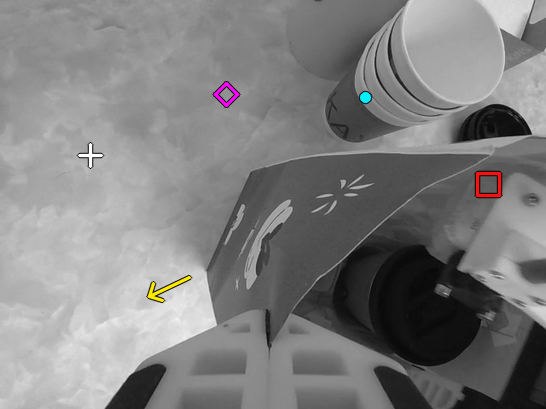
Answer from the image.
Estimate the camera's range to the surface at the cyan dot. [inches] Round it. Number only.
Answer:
11
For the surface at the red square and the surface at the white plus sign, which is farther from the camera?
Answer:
surface at the white plus sign
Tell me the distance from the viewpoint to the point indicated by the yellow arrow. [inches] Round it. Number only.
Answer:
12
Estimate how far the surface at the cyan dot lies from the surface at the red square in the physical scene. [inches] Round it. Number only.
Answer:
6
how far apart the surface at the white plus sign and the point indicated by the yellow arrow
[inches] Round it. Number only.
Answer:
6
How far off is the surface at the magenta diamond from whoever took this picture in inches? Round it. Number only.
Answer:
14
